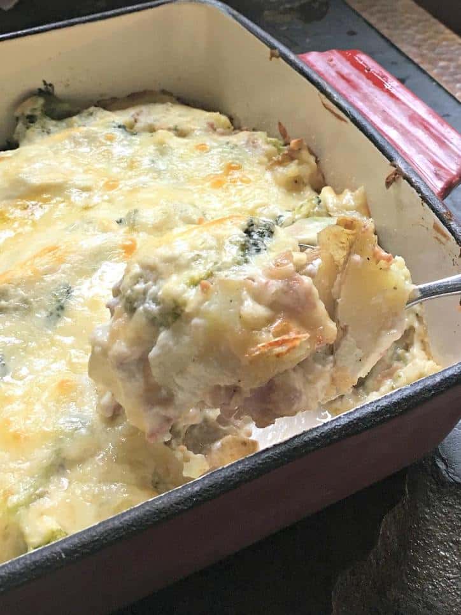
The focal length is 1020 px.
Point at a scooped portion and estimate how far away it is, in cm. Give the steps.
Position in the image: (247, 323)
Opposite edges: (89, 363), (410, 282)
Size in the image = sqrt((410 - 89)^2 + (363 - 282)^2) = 331 px
True size ≈ 10.8 cm
Depth = focal length * true size / size in the image = 1020 * 10.8 / 331 = 33.3 cm
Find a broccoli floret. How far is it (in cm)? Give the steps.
Position in the image: (256, 236)
Opposite edges: (245, 258), (266, 219)
Size in the image = sqrt((266 - 245)^2 + (258 - 219)^2) = 44 px
True size ≈ 1.5 cm
Depth = focal length * true size / size in the image = 1020 * 1.5 / 44 = 34.8 cm
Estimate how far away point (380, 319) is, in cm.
35.6
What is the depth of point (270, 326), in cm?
32.2
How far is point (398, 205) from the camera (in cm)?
43.4
